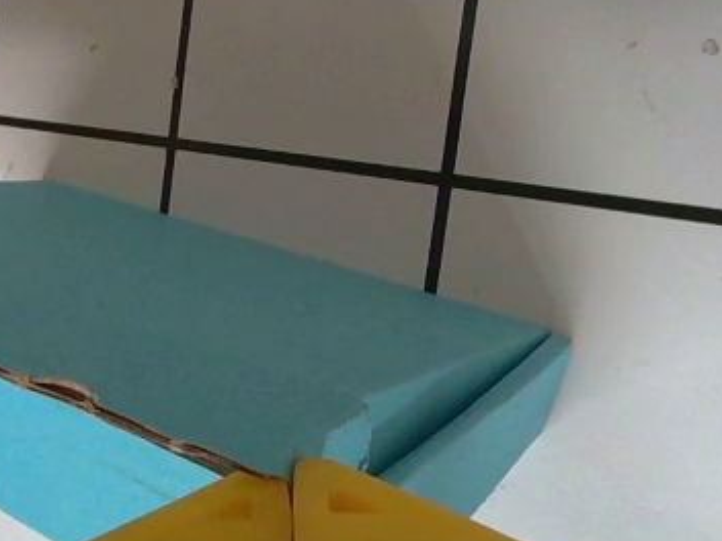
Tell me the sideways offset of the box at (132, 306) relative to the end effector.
2.9 cm left or so.
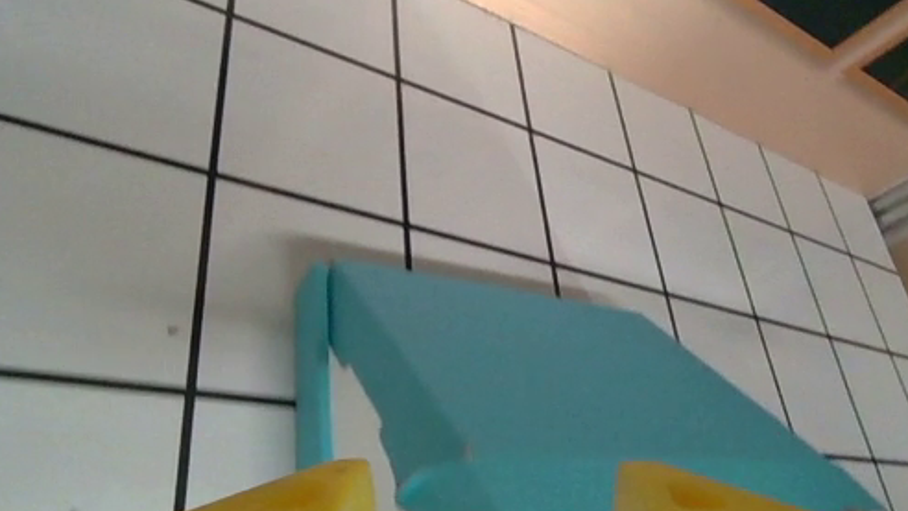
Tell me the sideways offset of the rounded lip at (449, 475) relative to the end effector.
1.1 cm left or so.
